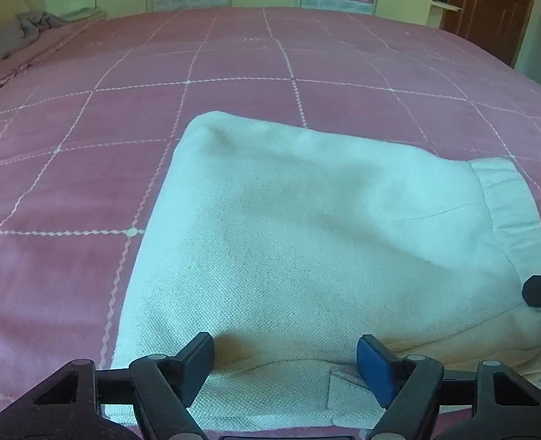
<question>Locate the pink bed cover with one point. Don't guess: give 'NOT_FOUND' if it isn't shown.</question>
<answer>(57, 194)</answer>
<question>The surface at (461, 338) nearer to the lens than the surface at (279, 400)?</question>
<answer>No.</answer>
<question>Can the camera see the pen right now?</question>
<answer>No.</answer>
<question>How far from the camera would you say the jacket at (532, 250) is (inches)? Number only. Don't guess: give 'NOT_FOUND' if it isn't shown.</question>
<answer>NOT_FOUND</answer>
